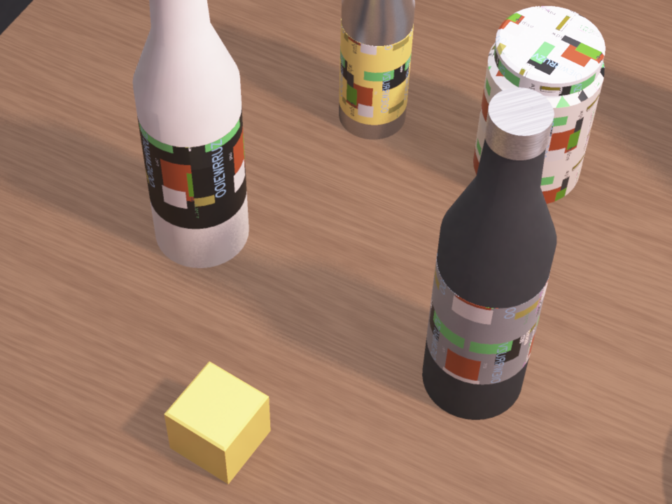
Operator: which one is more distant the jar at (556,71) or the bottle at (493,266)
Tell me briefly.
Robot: The more distant is the jar.
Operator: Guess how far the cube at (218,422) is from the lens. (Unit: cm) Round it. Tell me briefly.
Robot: About 73 centimetres.
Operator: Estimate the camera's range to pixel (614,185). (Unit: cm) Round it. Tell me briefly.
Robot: The camera is 89 centimetres from pixel (614,185).
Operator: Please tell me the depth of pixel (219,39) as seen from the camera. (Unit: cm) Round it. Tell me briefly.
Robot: About 73 centimetres from the camera.
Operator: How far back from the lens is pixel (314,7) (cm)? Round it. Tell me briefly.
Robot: Somewhere near 99 centimetres.
